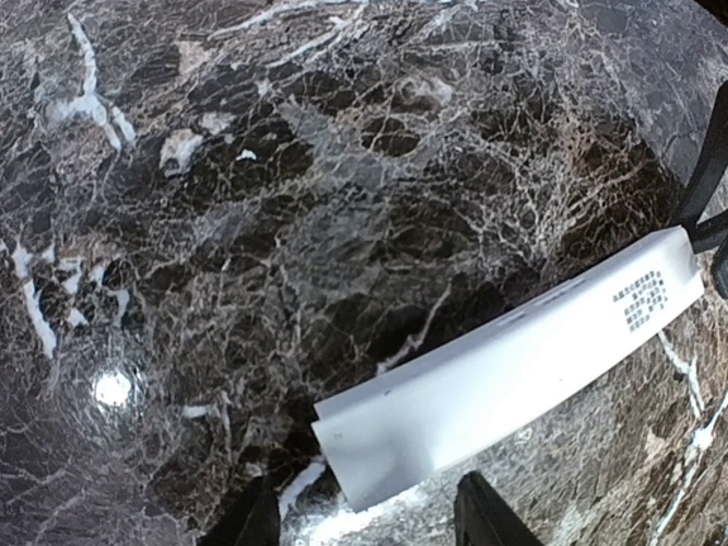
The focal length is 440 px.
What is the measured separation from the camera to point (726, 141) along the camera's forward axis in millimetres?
128

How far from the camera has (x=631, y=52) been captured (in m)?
0.17

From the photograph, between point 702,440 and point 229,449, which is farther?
point 702,440

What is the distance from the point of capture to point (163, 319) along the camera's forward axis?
0.12 metres

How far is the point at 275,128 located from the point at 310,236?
0.04 m

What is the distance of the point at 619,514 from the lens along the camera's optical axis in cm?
14.8

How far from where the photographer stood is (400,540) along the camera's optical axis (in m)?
0.13

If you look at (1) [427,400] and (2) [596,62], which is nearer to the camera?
(1) [427,400]

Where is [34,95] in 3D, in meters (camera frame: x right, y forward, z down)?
(-0.120, 0.117, -0.064)

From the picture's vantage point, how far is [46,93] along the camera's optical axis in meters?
0.12

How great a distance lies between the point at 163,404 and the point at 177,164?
7.6cm

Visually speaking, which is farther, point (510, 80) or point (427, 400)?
point (510, 80)

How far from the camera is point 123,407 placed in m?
0.12

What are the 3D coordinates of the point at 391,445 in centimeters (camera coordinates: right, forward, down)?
(0.7, 10.7, 4.5)

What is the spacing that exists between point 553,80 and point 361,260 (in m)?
0.11

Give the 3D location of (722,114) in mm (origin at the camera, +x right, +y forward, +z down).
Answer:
(150, 130, -65)

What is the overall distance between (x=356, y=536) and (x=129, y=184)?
5.39 inches

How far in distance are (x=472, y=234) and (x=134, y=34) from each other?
0.14m

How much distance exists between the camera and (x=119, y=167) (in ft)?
0.40

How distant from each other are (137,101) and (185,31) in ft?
0.11

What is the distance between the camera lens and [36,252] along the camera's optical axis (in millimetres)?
115
